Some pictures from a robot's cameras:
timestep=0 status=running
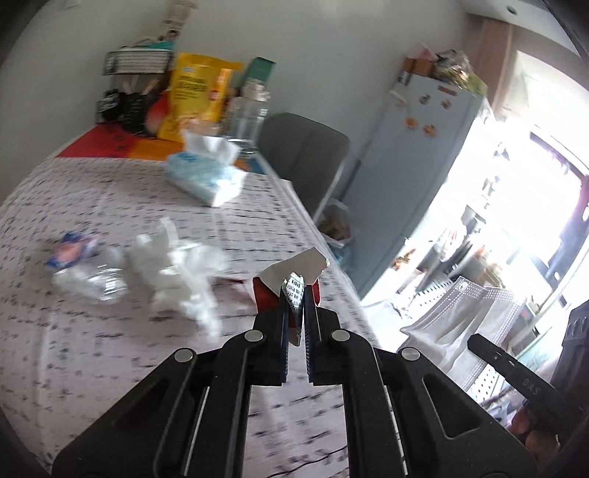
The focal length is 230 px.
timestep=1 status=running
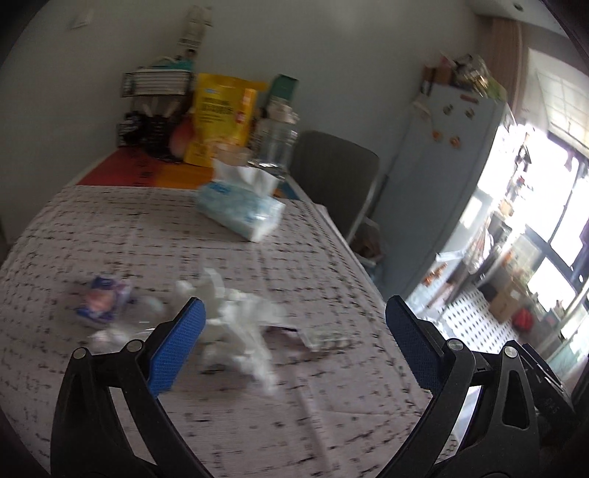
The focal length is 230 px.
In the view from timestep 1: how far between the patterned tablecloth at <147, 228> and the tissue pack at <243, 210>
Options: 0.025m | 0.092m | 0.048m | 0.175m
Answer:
0.175m
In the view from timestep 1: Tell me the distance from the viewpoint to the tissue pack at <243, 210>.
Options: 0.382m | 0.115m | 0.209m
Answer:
0.382m
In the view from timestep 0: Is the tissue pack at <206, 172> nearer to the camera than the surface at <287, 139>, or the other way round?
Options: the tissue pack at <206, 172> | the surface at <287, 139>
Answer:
the tissue pack at <206, 172>
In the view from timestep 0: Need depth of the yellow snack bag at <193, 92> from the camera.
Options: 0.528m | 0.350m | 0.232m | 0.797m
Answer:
0.528m
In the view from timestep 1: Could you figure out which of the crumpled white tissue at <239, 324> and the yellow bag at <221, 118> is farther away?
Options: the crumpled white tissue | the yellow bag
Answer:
the yellow bag
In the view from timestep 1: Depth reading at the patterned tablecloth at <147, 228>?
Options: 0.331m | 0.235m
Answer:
0.331m
